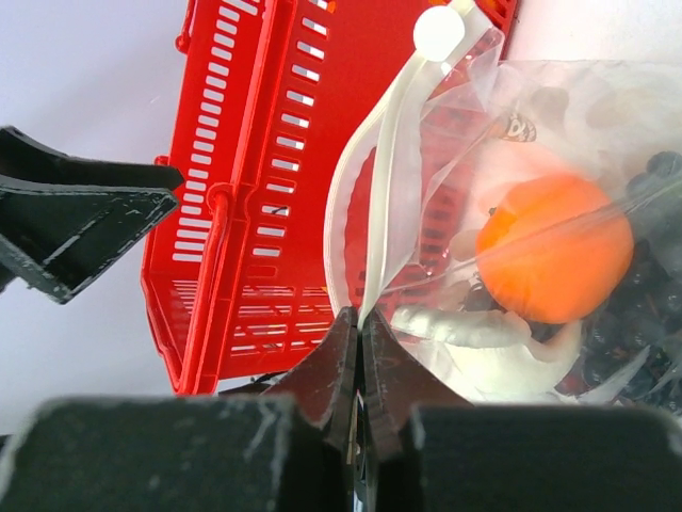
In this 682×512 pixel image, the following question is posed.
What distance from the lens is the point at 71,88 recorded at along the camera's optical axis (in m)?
0.701

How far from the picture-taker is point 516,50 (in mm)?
413

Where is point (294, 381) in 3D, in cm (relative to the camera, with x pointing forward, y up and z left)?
(8.8, -2.4, 0.9)

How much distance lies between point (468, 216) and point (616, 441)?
0.200m

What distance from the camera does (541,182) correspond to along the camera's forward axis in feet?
0.773

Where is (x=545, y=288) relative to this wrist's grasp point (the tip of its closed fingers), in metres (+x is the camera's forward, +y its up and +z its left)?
(0.067, 0.003, -0.093)

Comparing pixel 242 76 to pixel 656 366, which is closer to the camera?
pixel 656 366

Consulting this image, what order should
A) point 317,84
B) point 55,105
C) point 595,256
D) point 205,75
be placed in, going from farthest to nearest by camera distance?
point 55,105, point 205,75, point 317,84, point 595,256

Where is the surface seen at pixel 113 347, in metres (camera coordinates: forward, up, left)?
(0.794, -0.153, 0.385)

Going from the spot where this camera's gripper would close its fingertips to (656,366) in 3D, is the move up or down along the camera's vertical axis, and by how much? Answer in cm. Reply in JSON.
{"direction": "down", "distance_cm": 3.8}

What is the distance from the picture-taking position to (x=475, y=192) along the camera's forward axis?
0.227m

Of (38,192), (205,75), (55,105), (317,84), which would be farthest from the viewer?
(55,105)

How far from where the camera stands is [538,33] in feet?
1.292

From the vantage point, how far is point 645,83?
28.9 cm

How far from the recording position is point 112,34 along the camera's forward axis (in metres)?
0.703

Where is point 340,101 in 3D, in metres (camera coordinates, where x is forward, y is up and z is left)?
(0.329, 0.109, 0.002)

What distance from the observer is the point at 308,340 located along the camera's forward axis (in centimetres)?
36.1

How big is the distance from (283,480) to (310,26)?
1.051 ft

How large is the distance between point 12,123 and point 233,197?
1.925ft

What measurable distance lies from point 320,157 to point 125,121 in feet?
1.790

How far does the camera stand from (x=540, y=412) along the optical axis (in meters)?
0.033

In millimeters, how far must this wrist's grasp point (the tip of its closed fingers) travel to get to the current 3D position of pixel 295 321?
206

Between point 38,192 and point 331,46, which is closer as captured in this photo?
point 38,192

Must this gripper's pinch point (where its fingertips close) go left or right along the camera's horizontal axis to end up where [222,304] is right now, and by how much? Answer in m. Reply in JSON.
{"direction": "left", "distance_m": 0.081}

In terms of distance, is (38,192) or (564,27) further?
(564,27)

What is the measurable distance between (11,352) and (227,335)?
1.997 feet

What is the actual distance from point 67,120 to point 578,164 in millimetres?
729
